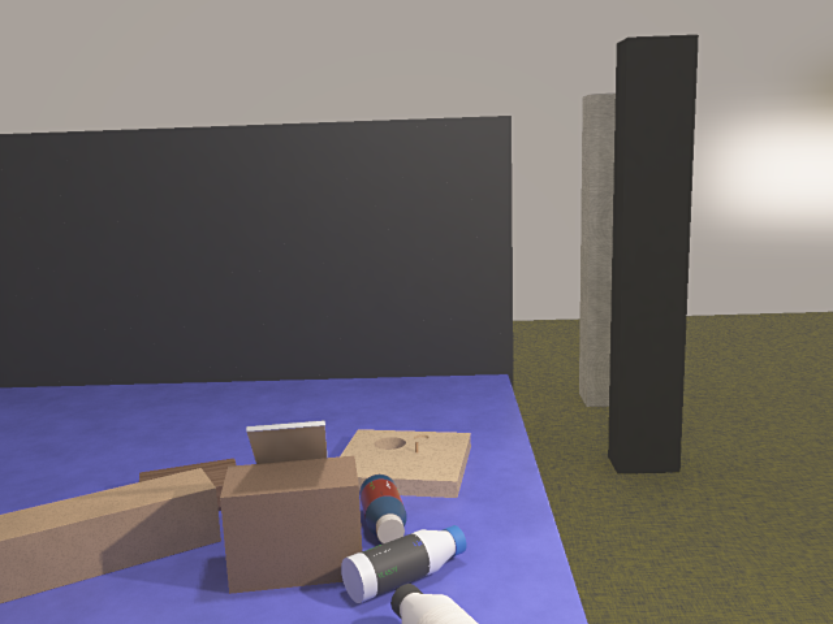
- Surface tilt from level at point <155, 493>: 0 deg
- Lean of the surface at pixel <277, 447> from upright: 47 deg
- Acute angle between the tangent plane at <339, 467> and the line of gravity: 90 deg
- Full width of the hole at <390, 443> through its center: 0.045 m
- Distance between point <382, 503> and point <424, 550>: 0.102 m
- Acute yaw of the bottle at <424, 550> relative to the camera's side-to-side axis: 34 deg
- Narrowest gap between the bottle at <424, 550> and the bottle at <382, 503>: 0.028 m
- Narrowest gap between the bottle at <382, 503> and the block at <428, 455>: 0.032 m
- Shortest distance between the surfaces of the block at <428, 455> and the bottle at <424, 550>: 0.131 m
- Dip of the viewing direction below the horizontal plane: 12 deg
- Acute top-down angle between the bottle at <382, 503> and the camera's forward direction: 10 deg
